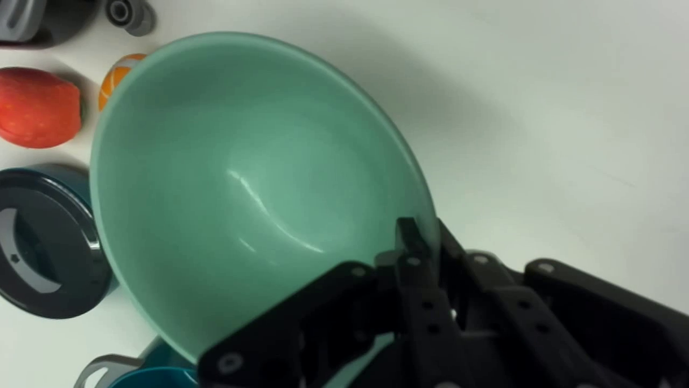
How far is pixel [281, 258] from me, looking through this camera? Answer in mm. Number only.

223

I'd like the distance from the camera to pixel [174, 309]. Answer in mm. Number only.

200

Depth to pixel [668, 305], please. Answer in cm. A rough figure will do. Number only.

27

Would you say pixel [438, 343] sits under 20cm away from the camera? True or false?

true

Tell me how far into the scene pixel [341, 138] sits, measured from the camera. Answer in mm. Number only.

185

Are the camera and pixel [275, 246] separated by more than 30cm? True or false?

false

